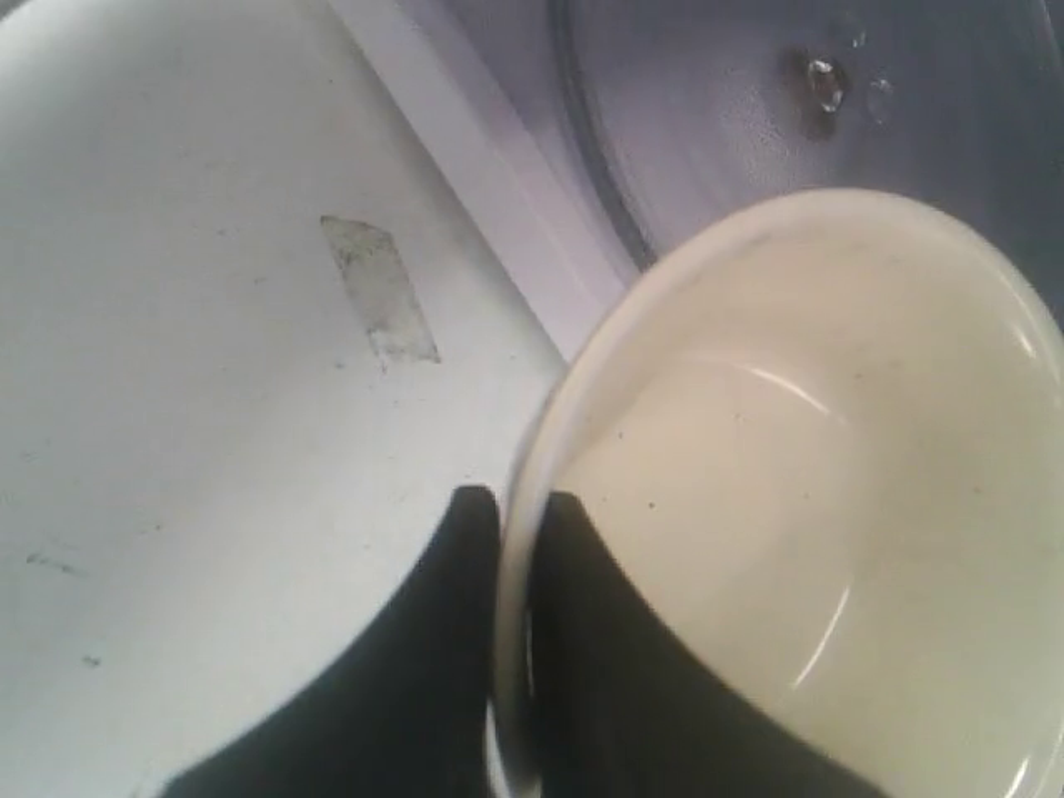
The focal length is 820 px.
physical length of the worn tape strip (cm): 4.7
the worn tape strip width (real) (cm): 1.9
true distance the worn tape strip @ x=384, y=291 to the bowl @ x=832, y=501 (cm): 14.8
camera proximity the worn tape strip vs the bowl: bowl
